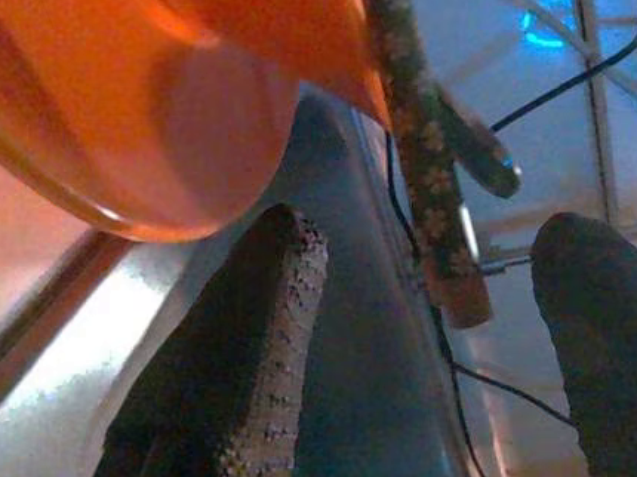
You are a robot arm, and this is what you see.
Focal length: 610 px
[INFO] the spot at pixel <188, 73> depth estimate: 168mm
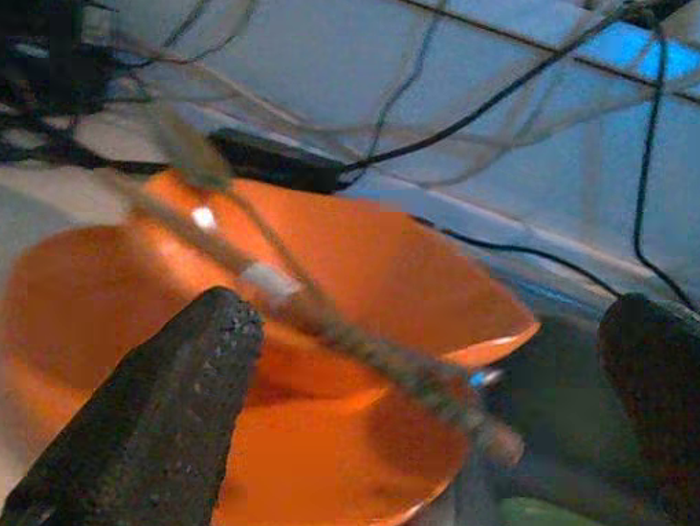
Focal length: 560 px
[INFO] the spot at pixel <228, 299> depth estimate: 91mm
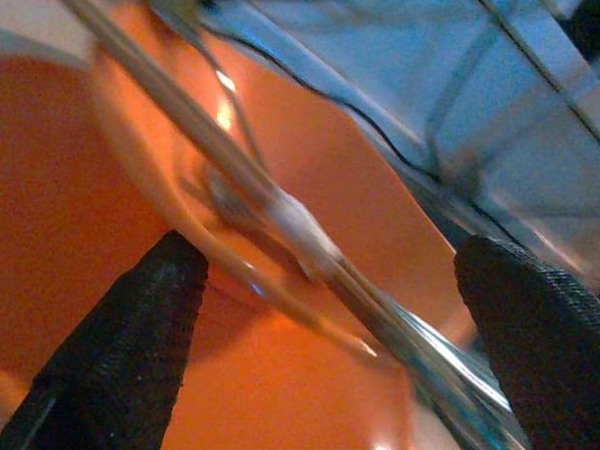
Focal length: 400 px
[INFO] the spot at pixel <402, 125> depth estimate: 517mm
